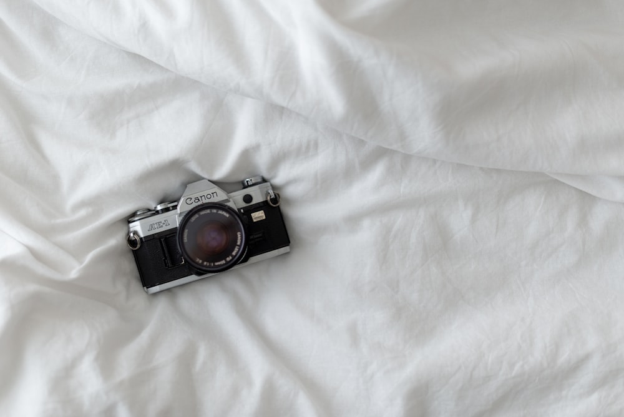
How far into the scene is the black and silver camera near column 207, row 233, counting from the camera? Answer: 79cm
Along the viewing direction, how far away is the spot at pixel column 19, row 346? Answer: 75cm
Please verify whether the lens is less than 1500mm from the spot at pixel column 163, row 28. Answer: yes
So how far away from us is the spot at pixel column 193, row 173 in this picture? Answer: 81cm
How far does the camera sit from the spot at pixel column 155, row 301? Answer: 82cm
